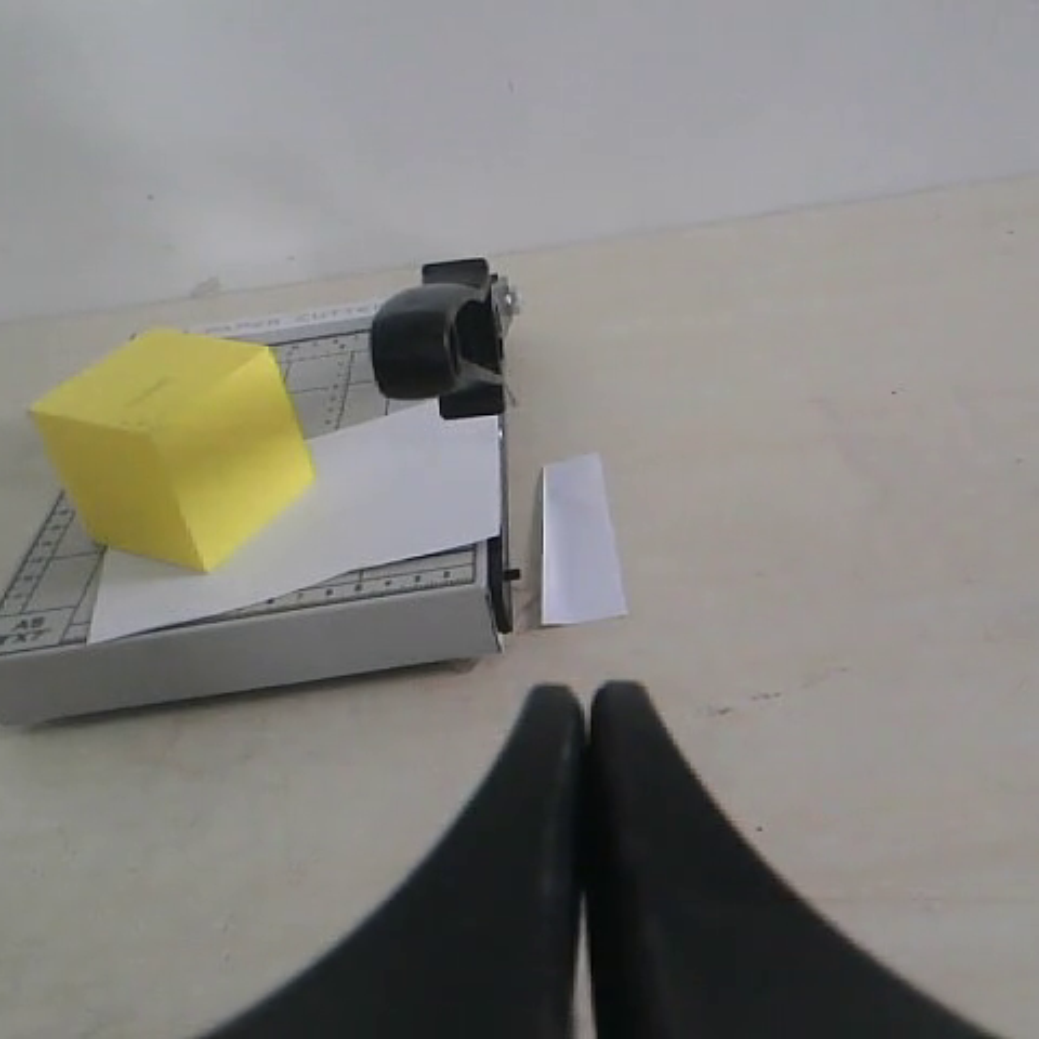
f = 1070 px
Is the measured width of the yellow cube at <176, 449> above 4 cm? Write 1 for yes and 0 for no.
1
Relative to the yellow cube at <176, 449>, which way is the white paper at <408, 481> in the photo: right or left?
right
